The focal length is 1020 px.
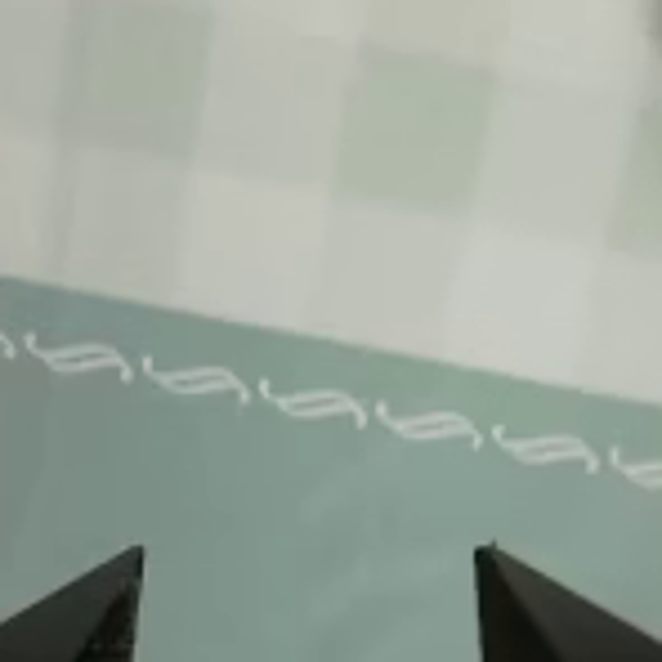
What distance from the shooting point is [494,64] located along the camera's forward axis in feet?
0.948

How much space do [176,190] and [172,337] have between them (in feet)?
0.141

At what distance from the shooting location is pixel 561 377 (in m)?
0.301

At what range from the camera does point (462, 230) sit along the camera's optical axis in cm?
29.7

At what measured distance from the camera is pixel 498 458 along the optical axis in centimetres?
30.3

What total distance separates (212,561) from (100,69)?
0.148m

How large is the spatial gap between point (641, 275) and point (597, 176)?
0.031 m

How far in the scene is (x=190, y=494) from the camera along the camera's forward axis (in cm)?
30.7

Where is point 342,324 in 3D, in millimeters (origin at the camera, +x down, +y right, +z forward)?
(-2, 3, 301)

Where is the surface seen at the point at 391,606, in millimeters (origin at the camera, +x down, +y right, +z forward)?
(84, 18, 309)

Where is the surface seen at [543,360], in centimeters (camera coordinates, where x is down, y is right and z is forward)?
(0.9, 6.2, 30.1)

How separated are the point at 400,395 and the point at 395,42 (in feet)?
0.327

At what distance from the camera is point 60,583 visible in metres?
0.312

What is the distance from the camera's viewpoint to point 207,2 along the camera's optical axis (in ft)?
0.939

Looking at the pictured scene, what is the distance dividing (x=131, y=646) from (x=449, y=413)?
14.2 centimetres

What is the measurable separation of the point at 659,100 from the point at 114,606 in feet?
0.682

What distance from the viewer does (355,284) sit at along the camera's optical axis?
0.299 m

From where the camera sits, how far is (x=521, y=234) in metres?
0.297
